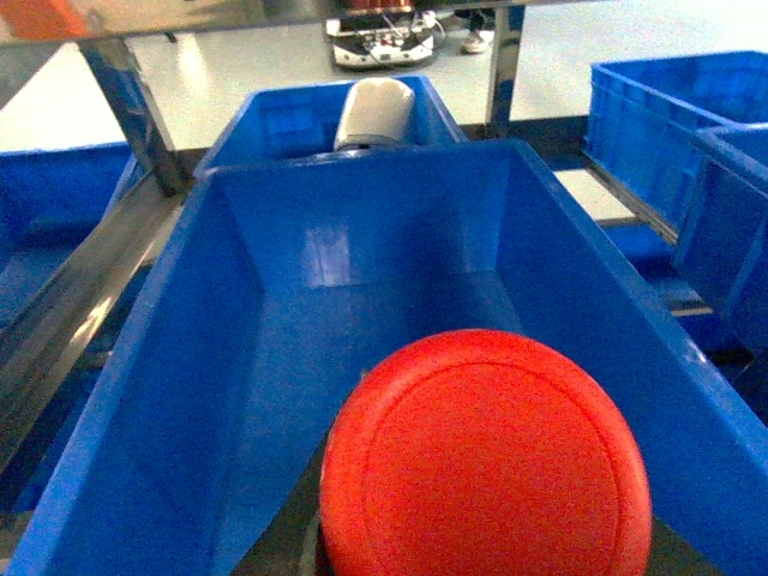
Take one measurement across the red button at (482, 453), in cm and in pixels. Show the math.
True size ~ 4.2 cm
Edges: (324, 453), (640, 453)
Apparent size = 640 - 324 = 316 px
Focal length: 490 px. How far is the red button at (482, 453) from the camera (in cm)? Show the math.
Depth = focal length * true size / apparent size = 490 * 4.2 / 316 = 6.5 cm
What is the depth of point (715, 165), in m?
0.524
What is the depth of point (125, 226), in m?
0.807
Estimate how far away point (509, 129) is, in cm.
98.9
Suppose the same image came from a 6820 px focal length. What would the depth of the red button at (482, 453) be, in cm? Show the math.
Depth = focal length * true size / apparent size = 6820 * 4.2 / 316 = 90.6 cm
